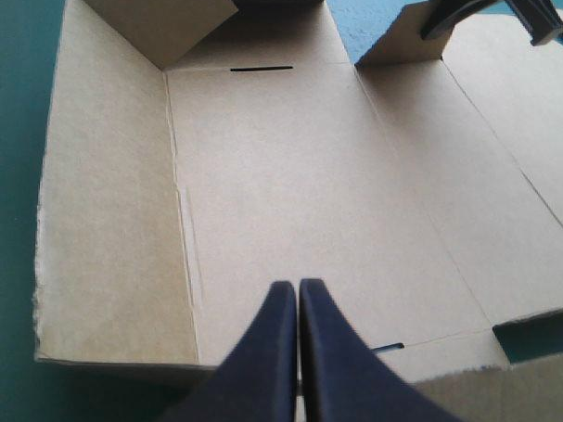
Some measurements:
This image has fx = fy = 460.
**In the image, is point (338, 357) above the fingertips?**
No.

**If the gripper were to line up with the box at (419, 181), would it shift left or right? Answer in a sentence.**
I'm going with right.

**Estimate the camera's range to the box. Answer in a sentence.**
It's 37.1 cm away.

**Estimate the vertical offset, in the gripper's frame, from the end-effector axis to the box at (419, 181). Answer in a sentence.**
Move the gripper 5.1 cm down.

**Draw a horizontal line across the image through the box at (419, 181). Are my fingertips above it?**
No.

